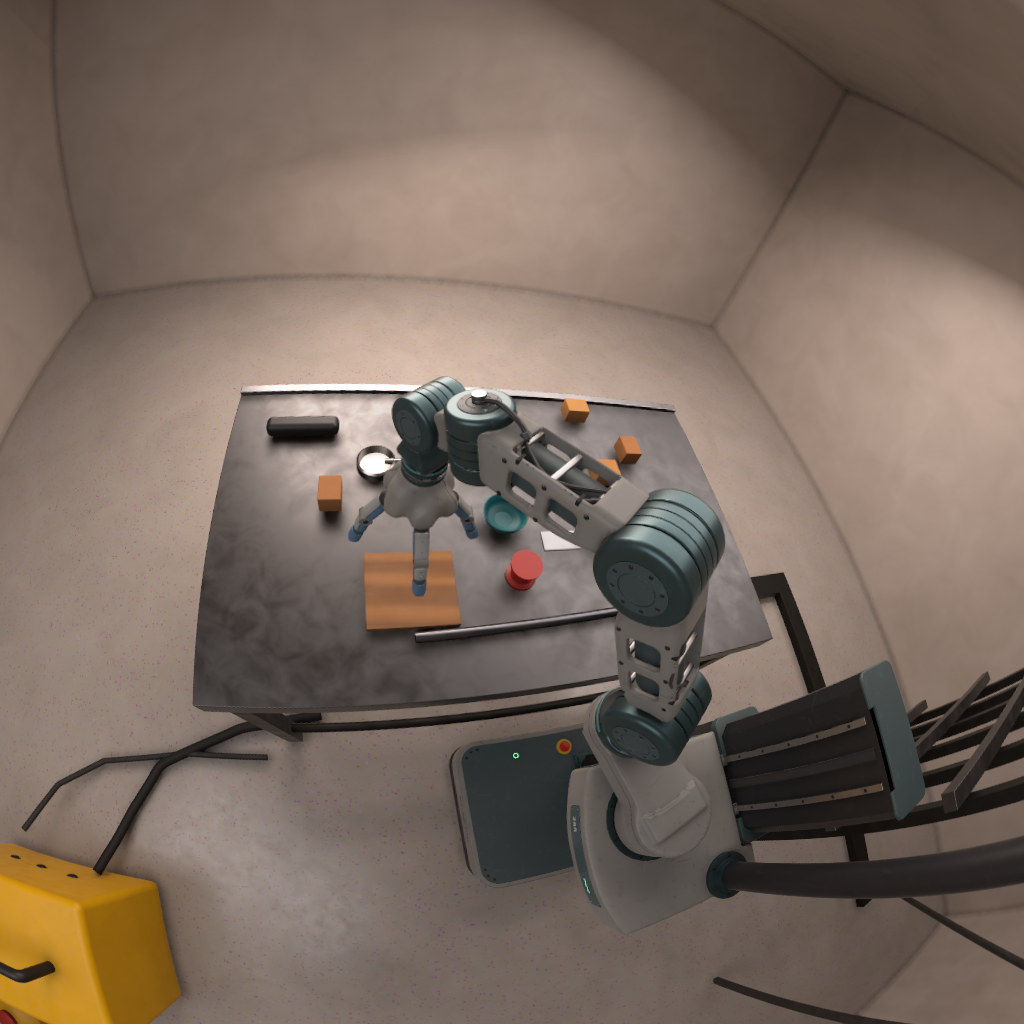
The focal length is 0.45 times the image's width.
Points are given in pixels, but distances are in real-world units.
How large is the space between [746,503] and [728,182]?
2354 millimetres

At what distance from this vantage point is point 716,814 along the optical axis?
615 mm

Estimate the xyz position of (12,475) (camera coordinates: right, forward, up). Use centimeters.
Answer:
(-257.5, 136.8, 18.8)

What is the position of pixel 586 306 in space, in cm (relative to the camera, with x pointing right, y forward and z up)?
(57.0, 326.9, 157.3)

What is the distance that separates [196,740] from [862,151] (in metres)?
4.811

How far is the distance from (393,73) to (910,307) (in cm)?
330.7

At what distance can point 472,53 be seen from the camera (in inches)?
65.09

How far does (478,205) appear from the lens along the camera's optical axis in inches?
100.08

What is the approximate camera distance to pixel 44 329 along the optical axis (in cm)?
167.8

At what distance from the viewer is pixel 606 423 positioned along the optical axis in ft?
4.273

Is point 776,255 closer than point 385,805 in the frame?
No

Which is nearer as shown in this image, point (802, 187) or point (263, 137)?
point (263, 137)

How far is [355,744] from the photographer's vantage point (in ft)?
4.381

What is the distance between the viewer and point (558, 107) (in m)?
2.013

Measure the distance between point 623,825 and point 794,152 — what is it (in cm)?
404.7

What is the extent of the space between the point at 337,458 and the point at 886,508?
9.821ft

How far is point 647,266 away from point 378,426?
298.0 cm

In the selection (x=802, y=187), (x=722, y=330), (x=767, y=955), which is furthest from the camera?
(x=722, y=330)

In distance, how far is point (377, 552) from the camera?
0.905 m

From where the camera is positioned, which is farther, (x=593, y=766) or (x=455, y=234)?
(x=455, y=234)

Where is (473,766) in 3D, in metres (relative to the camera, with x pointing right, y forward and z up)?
(-0.110, 1.176, -0.724)

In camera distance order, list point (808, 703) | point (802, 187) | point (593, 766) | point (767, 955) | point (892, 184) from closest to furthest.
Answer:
1. point (808, 703)
2. point (593, 766)
3. point (767, 955)
4. point (892, 184)
5. point (802, 187)

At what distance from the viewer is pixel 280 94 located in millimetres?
1600
